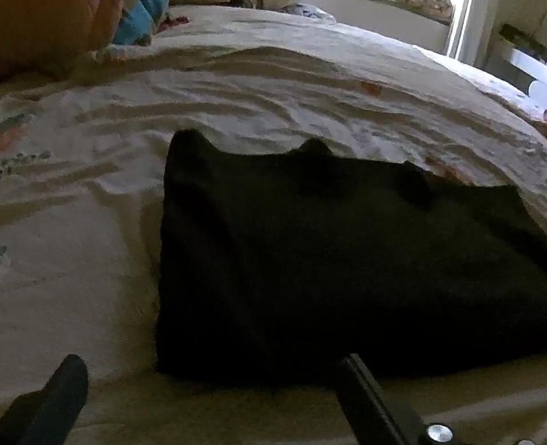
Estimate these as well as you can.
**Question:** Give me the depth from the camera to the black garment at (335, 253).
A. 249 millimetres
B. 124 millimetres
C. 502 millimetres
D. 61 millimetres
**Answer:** A. 249 millimetres

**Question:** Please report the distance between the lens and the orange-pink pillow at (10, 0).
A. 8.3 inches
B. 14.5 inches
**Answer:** B. 14.5 inches

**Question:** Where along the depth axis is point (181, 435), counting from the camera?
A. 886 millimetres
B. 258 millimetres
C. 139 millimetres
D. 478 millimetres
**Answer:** C. 139 millimetres

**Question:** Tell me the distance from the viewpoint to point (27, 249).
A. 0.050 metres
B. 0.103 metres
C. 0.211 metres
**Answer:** C. 0.211 metres

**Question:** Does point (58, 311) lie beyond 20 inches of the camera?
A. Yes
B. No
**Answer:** B. No

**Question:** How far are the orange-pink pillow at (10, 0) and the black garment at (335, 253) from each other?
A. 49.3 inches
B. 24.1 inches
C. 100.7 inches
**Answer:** B. 24.1 inches

